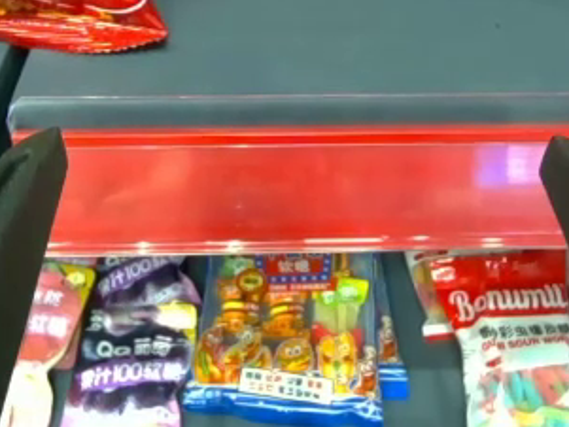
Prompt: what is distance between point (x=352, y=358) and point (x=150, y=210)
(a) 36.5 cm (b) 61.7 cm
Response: a

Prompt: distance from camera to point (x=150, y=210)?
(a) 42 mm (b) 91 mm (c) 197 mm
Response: c

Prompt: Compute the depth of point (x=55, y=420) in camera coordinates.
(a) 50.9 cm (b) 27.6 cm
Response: a

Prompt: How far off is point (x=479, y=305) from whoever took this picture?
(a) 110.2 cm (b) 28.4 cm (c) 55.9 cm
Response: c

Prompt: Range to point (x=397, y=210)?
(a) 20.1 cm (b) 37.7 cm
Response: a

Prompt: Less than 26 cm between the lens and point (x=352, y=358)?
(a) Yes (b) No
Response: b

